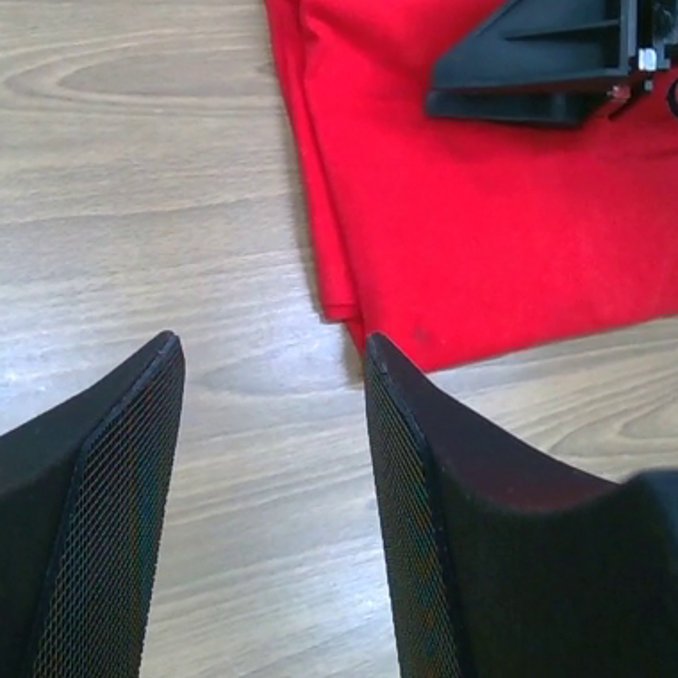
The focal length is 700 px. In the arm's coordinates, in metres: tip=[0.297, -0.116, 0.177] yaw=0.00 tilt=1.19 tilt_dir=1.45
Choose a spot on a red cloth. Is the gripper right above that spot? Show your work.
Red cloth: at (475, 239)
Spot straight below the gripper: (177, 412)
Offset right in the image ≈ 0.140 m
Offset up in the image ≈ 0.086 m
Image right, in the arm's axes = (cos(yaw), sin(yaw)) = (cos(0.00), sin(0.00)) = (1.000, 0.000)
Image up, in the arm's axes = (-sin(yaw), cos(yaw)) = (0.000, 1.000)
Move = offset right × image right + offset up × image up = 0.140 × (1.000, 0.000) + 0.086 × (0.000, 1.000) = (0.140, 0.086) m
Target = tip + move = (0.297, -0.116) + (0.140, 0.086) = (0.437, -0.030) m
Distance to move = √(0.140² + 0.086²) = 0.164 m
Lined up (within 0.02 m)? 0.164 ≥ 0.02, so no
